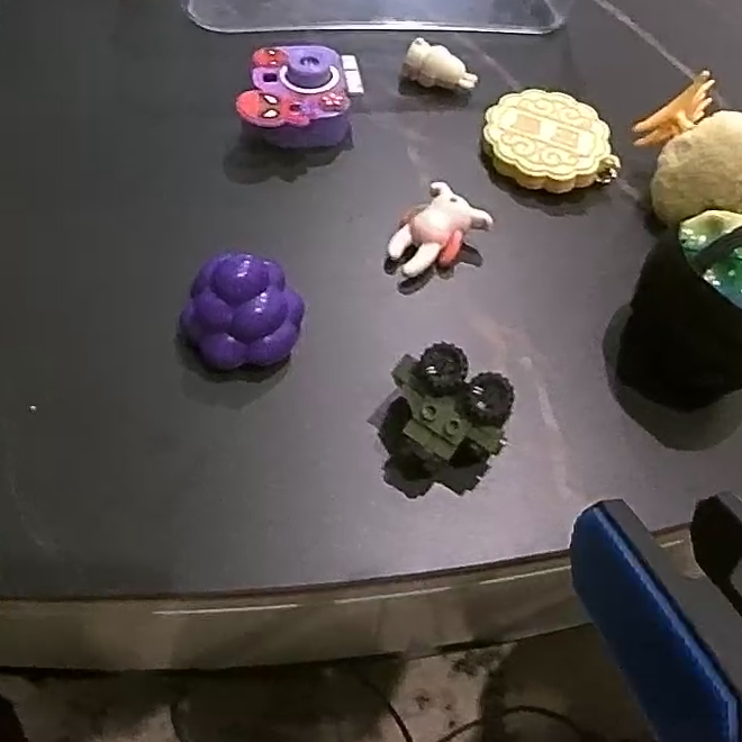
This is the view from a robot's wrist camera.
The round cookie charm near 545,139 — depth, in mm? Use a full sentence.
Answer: The round cookie charm near 545,139 has a depth from the camera of 276 mm.
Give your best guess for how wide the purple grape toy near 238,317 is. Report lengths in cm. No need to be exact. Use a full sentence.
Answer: The physical width of the purple grape toy near 238,317 comes out to 4 cm.
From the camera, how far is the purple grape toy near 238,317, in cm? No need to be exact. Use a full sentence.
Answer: The z-distance from the camera to the purple grape toy near 238,317 is 21 cm.
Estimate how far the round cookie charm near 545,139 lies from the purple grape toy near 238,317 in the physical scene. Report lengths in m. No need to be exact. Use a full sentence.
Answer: The distance separating the purple grape toy near 238,317 and the round cookie charm near 545,139 is roughly 0.16 m.
